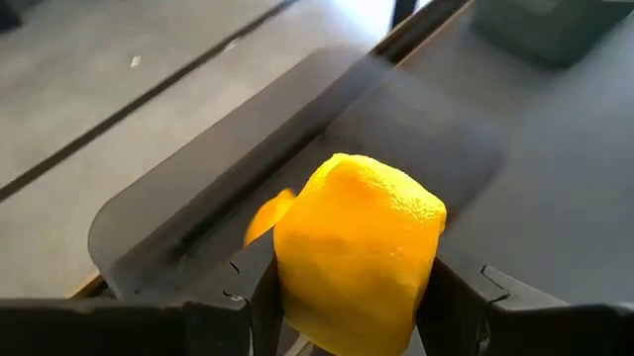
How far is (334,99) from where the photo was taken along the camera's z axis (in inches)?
10.91

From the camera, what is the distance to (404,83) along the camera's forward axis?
0.319 metres

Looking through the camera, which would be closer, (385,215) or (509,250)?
(385,215)

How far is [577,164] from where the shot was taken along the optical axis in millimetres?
259

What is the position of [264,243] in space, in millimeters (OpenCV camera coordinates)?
(-15, 16, 84)

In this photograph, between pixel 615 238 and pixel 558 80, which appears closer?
pixel 615 238

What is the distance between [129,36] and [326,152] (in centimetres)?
201.7

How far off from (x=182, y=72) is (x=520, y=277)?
5.680 feet

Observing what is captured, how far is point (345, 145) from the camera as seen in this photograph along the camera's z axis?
0.924 feet

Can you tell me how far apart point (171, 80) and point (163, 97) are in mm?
119

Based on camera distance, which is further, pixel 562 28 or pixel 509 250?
pixel 562 28

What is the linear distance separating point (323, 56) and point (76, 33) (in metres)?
2.243

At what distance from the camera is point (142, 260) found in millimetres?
209

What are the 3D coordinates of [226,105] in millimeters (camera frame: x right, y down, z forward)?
(-429, -351, 1468)

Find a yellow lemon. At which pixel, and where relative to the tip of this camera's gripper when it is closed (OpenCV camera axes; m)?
[358, 251], offset (-0.001, -0.003, -0.037)

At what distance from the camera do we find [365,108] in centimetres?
30.5

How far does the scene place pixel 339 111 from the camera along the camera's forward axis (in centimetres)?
29.2

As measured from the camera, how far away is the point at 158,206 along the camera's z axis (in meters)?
0.200
